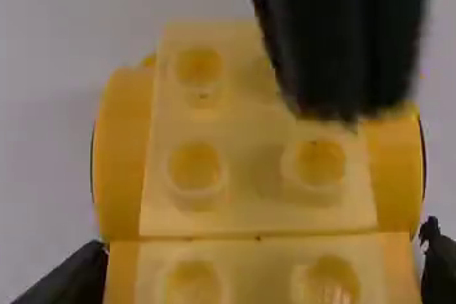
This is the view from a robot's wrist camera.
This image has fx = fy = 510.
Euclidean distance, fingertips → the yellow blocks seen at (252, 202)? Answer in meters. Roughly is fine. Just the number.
0.04
